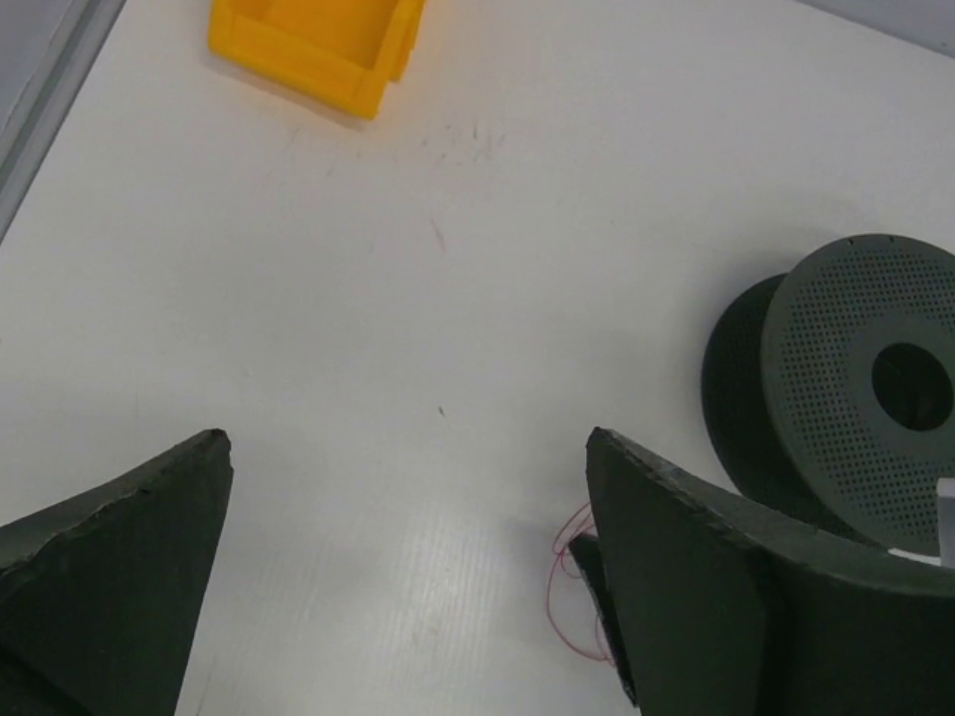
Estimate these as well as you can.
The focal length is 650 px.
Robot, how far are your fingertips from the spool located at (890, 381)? 41.2 centimeters
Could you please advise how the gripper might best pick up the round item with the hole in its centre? Grip it firmly by its rim.
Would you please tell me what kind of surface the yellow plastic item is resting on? A white, slightly marked surface.
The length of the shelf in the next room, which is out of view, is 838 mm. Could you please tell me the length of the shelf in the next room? 838 mm
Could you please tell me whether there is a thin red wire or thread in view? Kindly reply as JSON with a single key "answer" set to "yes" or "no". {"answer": "yes"}
